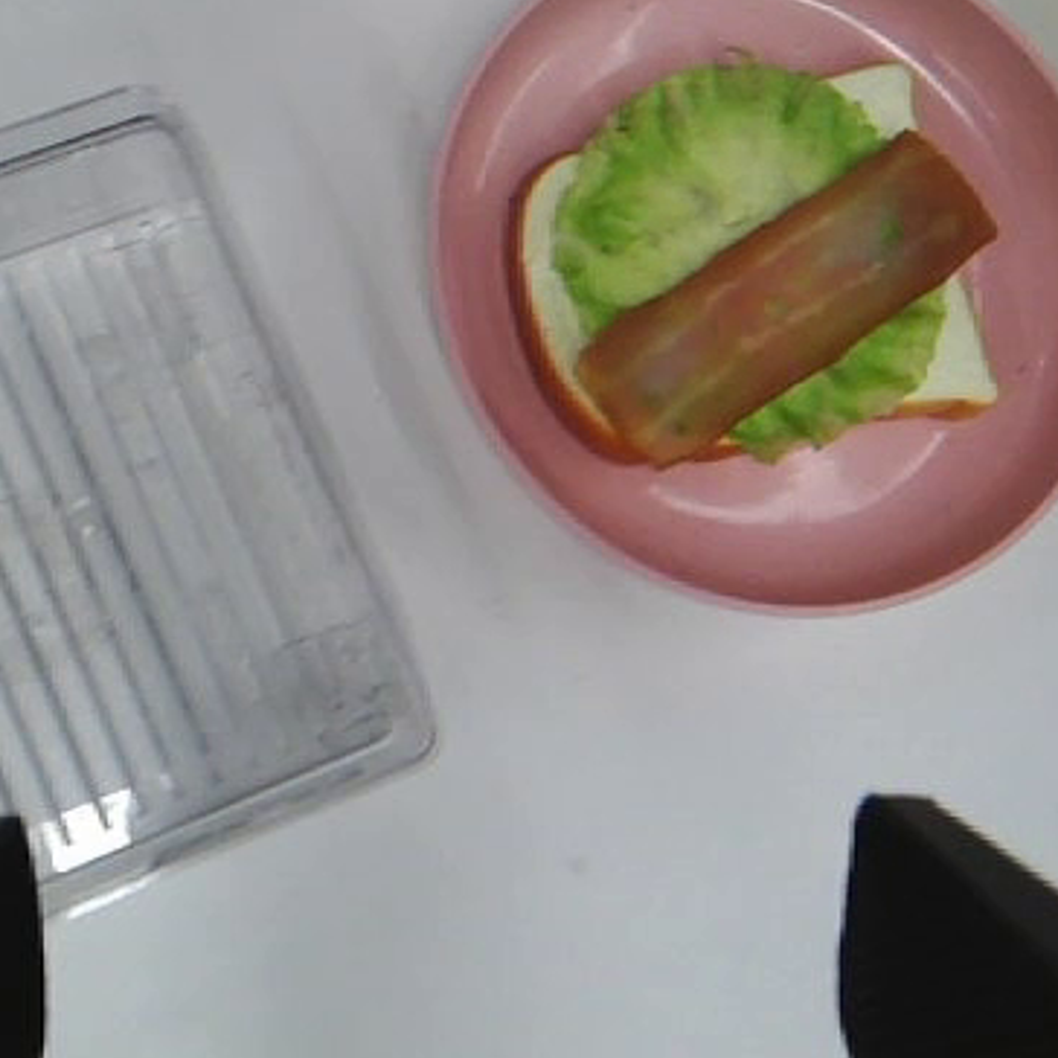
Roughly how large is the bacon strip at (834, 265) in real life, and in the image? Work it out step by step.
True size: about 12.3 cm
Edges: (607, 419), (964, 178)
Size in the image = sqrt((964 - 607)^2 + (419 - 178)^2) = 431 px
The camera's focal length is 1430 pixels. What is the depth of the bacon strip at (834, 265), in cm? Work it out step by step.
Depth = focal length * true size / size in the image = 1430 * 12.3 / 431 = 40.8 cm
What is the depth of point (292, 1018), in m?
0.404
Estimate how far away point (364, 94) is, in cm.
43.6
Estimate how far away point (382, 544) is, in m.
0.422
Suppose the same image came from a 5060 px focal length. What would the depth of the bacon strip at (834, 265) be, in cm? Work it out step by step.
Depth = focal length * true size / size in the image = 5060 * 12.3 / 431 = 144.4 cm
